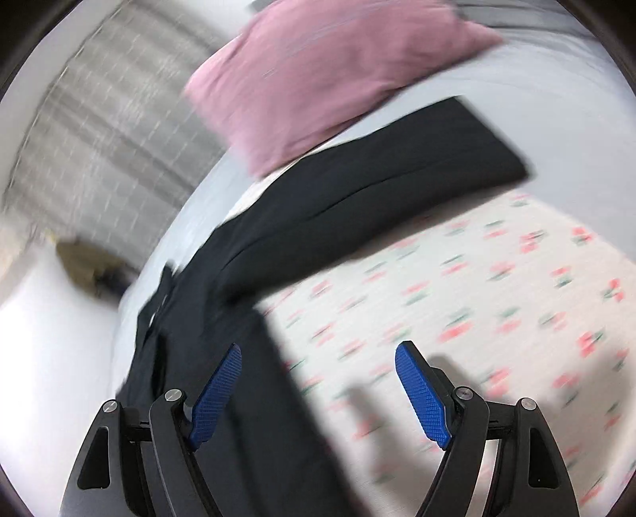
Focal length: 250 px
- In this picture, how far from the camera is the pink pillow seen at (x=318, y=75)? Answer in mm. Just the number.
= 309
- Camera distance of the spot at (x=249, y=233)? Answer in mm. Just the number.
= 307
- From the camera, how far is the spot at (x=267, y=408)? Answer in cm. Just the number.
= 17.5
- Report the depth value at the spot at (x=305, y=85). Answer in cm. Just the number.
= 32.2
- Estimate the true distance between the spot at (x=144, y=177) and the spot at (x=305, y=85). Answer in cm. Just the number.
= 220.8
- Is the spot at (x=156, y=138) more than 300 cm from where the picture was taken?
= no
